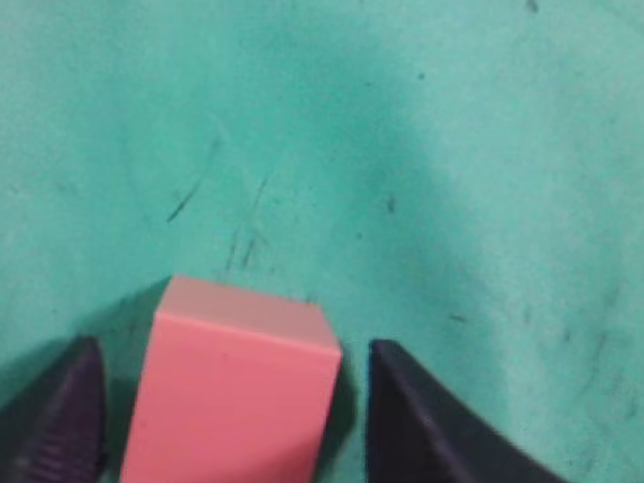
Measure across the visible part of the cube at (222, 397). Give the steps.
Physical size ≈ 3.1 cm
Endpoints: (140, 380), (325, 420)
Apparent size = √((325 − 140)² + (420 − 380)²) = 189 px
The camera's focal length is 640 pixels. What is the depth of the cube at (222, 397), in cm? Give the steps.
Distance = focal length × physical size / apparent size = 640 × 3.1 / 189 = 10.5 cm
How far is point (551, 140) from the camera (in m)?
0.136
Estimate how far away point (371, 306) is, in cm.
13.9
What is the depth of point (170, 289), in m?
0.120
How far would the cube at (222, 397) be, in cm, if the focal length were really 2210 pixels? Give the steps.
Distance = focal length × physical size / apparent size = 2210 × 3.1 / 189 = 36.2 cm
